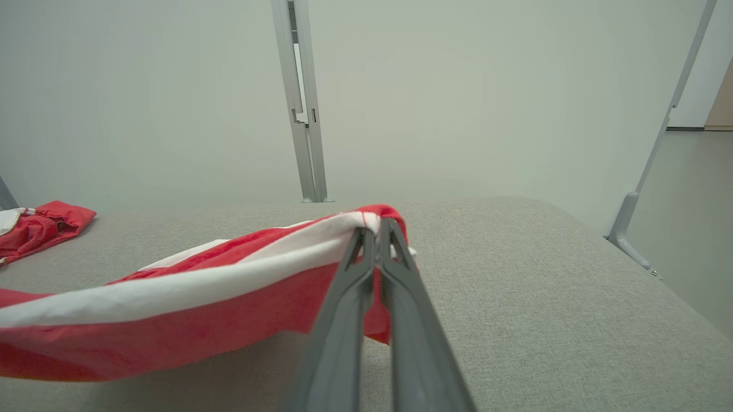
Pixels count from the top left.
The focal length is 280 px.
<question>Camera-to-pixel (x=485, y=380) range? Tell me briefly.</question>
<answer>Roughly 23.6 cm.</answer>
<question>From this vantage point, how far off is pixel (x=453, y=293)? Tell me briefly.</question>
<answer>Estimated at 32.0 cm.</answer>
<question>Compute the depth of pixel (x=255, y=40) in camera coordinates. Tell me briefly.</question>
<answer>67.5 cm from the camera.</answer>
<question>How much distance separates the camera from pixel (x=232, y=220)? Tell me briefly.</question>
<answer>Close to 48.6 cm.</answer>
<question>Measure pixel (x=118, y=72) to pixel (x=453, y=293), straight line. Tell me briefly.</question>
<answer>Around 94.0 cm, point to point.</answer>
